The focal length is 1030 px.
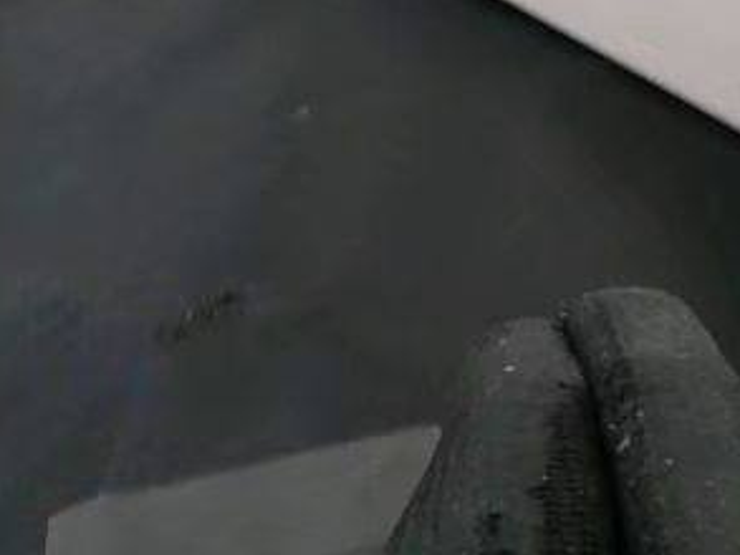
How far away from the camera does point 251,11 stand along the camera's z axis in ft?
1.04

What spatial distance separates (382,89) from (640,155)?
0.247 ft

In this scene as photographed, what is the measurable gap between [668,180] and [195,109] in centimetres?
13.3

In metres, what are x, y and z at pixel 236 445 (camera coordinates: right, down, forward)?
(-0.025, 0.032, 0.203)

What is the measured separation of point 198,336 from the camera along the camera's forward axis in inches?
8.94

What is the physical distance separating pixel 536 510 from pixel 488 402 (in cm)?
1.1

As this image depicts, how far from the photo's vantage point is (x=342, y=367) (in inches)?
8.29

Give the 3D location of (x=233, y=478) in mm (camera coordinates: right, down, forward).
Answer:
(-25, 37, 196)

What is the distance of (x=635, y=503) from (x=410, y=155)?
0.19 m

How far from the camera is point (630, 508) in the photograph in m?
0.07

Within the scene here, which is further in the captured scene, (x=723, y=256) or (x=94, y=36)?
(x=94, y=36)

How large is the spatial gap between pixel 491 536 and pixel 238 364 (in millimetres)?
159

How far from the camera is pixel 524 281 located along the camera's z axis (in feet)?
0.70

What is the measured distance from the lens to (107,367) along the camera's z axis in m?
0.23

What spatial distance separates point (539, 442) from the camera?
6.9 cm

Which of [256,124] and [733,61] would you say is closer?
[733,61]

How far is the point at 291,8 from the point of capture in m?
0.31

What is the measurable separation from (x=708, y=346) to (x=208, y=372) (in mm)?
153

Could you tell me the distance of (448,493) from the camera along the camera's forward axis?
0.219 ft

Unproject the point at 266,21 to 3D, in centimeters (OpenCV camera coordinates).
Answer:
(-3.0, -7.7, 31.0)
